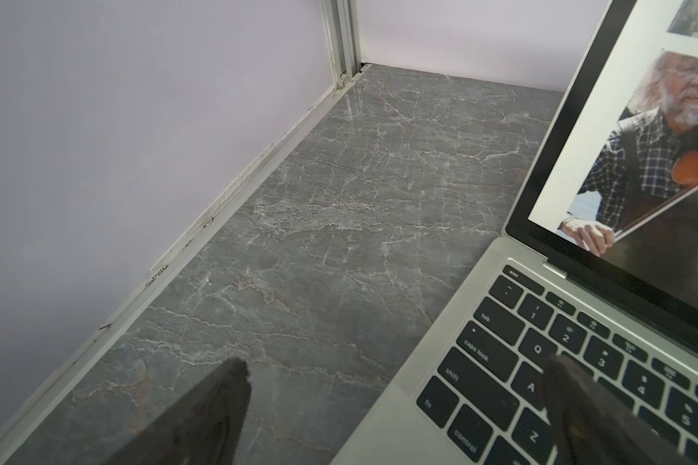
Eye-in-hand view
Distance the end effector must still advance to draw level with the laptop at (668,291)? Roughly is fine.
73 mm ahead.
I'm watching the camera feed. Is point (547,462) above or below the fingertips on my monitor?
Point (547,462) appears below the fingertips in the image.
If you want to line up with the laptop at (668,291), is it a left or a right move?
It's right for the laptop at (668,291).
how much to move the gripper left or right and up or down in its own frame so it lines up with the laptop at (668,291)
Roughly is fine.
The gripper should go 162 mm to the right and 33 mm down.
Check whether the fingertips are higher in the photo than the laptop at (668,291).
No.
